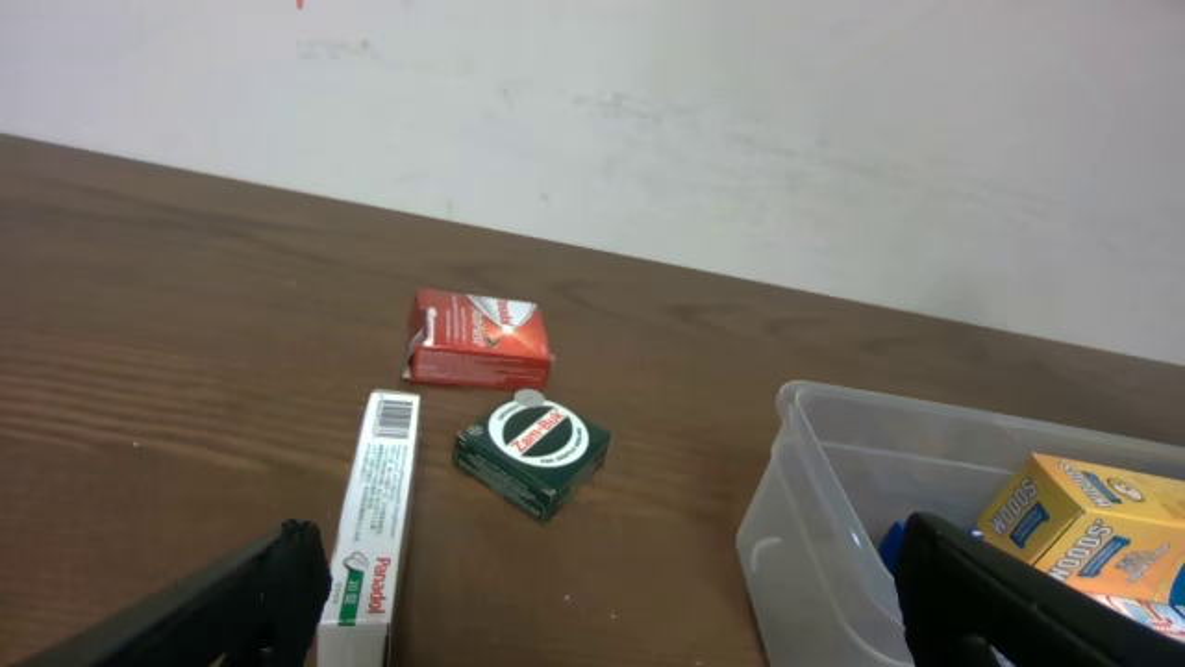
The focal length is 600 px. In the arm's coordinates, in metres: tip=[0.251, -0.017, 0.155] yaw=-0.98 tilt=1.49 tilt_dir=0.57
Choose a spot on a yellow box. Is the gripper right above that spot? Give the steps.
Yellow box: pixel (1084, 517)
Where the gripper would land: below the image
Gap right in the image: about 0.264 m
Gap up in the image: about 0.138 m
Image right, in the arm's axes = (cos(yaw), sin(yaw)) = (cos(-0.98), sin(-0.98)) = (0.557, -0.830)
Image up, in the arm's axes = (-sin(yaw), cos(yaw)) = (0.830, 0.557)
Move = gap right * image right + gap up * image up = 0.264 * (0.557, -0.830) + 0.138 * (0.830, 0.557) = (0.262, -0.142) m
New position = tip + move = (0.251, -0.017) + (0.262, -0.142) = (0.513, -0.159) m
Distance to move = sqrt(0.262^2 + (-0.142)^2) = 0.298 m
Lined up (within 0.02 m)? 0.298 >= 0.02, so no
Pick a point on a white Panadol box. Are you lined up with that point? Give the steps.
White Panadol box: pixel (373, 528)
Where the gripper would land: below the image
Gap right in the image: about -0.055 m
Gap up in the image: about 0.091 m
Image right, in the arm's axes = (cos(yaw), sin(yaw)) = (cos(-0.98), sin(-0.98)) = (0.557, -0.830)
Image up, in the arm's axes = (-sin(yaw), cos(yaw)) = (0.830, 0.557)
Move = gap right * image right + gap up * image up = -0.055 * (0.557, -0.830) + 0.091 * (0.830, 0.557) = (0.045, 0.096) m
New position = tip + move = (0.251, -0.017) + (0.045, 0.096) = (0.296, 0.079) m
Distance to move = sqrt(0.045^2 + 0.096^2) = 0.106 m
Lined up (within 0.02 m)? 0.106 >= 0.02, so no
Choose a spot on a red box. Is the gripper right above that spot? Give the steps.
Red box: pixel (478, 336)
Where the gripper would land: below the image
Gap right in the image: about -0.043 m
Gap up in the image: about 0.266 m
Image right, in the arm's axes = (cos(yaw), sin(yaw)) = (cos(-0.98), sin(-0.98)) = (0.557, -0.830)
Image up, in the arm's axes = (-sin(yaw), cos(yaw)) = (0.830, 0.557)
Move = gap right * image right + gap up * image up = -0.043 * (0.557, -0.830) + 0.266 * (0.830, 0.557) = (0.197, 0.184) m
New position = tip + move = (0.251, -0.017) + (0.197, 0.184) = (0.448, 0.167) m
Distance to move = sqrt(0.197^2 + 0.184^2) = 0.270 m
Lined up (within 0.02 m)? 0.270 >= 0.02, so no
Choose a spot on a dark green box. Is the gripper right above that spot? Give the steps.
Dark green box: pixel (532, 451)
Where the gripper would land: below the image
Gap right in the image: about 0.002 m
Gap up in the image: about 0.179 m
Image right, in the arm's axes = (cos(yaw), sin(yaw)) = (cos(-0.98), sin(-0.98)) = (0.557, -0.830)
Image up, in the arm's axes = (-sin(yaw), cos(yaw)) = (0.830, 0.557)
Move = gap right * image right + gap up * image up = 0.002 * (0.557, -0.830) + 0.179 * (0.830, 0.557) = (0.150, 0.098) m
New position = tip + move = (0.251, -0.017) + (0.150, 0.098) = (0.401, 0.081) m
Distance to move = sqrt(0.150^2 + 0.098^2) = 0.179 m
Lined up (within 0.02 m)? 0.179 >= 0.02, so no
